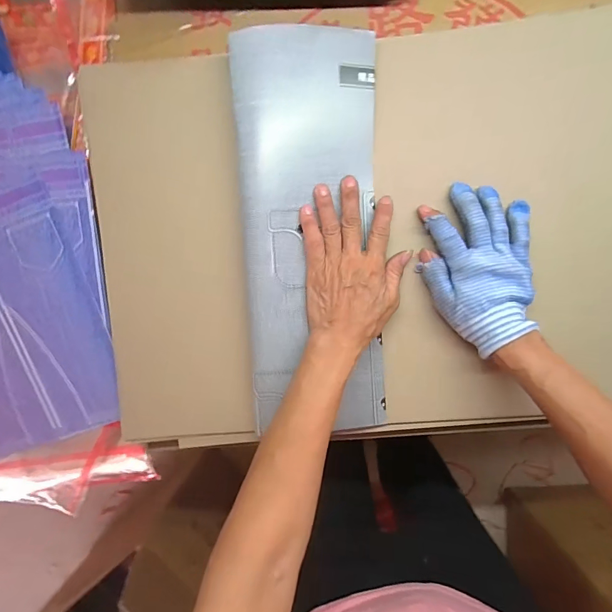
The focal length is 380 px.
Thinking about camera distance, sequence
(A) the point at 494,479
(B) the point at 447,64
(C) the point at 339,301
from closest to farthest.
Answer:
(C) the point at 339,301 < (B) the point at 447,64 < (A) the point at 494,479

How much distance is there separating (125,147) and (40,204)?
109 millimetres

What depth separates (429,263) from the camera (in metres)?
0.38

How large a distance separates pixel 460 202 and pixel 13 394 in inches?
20.99

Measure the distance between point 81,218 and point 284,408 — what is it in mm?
294

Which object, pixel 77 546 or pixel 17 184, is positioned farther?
pixel 77 546

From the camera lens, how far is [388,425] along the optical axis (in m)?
0.40

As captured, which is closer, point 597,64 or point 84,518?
point 597,64

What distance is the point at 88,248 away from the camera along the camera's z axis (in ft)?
1.33

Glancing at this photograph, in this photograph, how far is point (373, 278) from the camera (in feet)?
1.16

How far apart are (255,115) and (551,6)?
31.6 cm

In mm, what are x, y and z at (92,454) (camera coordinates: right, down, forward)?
(-250, 174, 444)

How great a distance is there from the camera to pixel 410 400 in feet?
1.31

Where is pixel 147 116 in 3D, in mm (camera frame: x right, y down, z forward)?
(-161, -193, 388)

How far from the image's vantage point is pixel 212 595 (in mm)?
251

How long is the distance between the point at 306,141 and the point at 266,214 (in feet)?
0.26

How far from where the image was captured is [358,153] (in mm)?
375

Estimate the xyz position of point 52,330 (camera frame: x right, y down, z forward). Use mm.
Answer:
(-283, 28, 424)

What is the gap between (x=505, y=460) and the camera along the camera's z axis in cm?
126.2

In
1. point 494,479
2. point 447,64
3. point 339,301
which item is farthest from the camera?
point 494,479

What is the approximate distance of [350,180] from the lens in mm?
370

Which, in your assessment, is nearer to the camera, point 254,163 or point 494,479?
point 254,163

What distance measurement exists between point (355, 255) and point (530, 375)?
186 mm
